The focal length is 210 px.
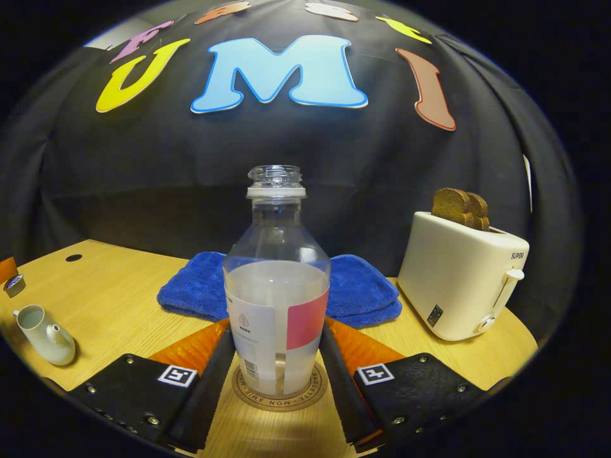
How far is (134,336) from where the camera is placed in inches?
5.68

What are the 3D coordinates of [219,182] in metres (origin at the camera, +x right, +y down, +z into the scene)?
(-0.162, -0.104, 0.353)

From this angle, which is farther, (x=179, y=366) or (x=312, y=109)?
(x=312, y=109)

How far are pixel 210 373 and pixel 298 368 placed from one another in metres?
0.062

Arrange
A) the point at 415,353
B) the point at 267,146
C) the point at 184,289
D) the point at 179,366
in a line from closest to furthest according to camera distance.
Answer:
the point at 179,366 → the point at 415,353 → the point at 184,289 → the point at 267,146

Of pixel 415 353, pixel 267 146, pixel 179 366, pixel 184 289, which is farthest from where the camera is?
pixel 267 146

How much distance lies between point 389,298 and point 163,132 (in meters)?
0.552

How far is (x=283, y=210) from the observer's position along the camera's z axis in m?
0.094

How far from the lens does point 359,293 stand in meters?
0.267

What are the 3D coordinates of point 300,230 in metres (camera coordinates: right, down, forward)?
(-0.003, 0.001, 0.101)

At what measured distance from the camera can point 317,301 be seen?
92 mm

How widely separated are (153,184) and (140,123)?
19.4 centimetres

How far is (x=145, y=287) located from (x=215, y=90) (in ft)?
1.550

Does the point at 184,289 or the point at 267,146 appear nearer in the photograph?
the point at 184,289

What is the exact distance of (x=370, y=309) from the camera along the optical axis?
0.791 feet

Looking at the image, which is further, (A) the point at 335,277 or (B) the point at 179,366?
(A) the point at 335,277

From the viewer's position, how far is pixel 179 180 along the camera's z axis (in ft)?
1.135

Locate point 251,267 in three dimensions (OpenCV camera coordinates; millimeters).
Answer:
(-24, 20, 87)

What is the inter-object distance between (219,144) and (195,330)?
0.364 m

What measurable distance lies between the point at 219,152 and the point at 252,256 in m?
0.338

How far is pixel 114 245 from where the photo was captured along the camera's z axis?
39.0cm

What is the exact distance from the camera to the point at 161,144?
1.048 feet

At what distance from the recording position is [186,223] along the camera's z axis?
0.374 metres
